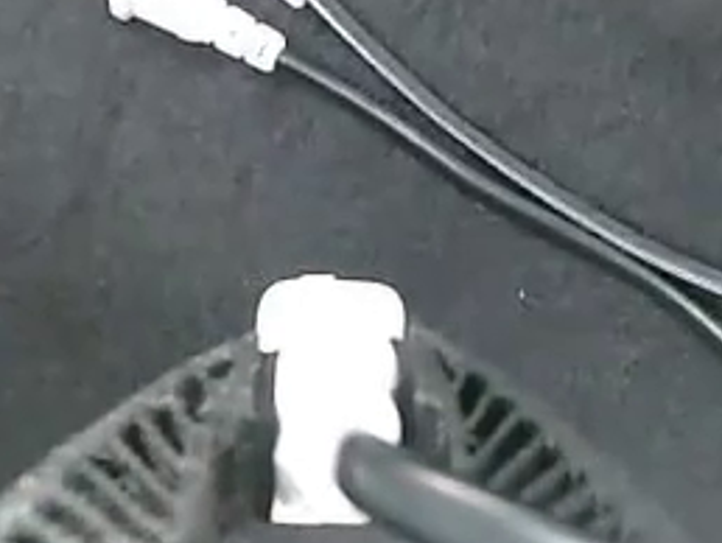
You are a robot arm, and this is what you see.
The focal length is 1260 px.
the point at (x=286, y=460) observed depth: 12.2cm
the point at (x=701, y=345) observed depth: 24.6cm
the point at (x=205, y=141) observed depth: 26.4cm
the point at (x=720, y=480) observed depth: 24.3cm
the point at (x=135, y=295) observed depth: 26.2cm
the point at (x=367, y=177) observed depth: 25.8cm
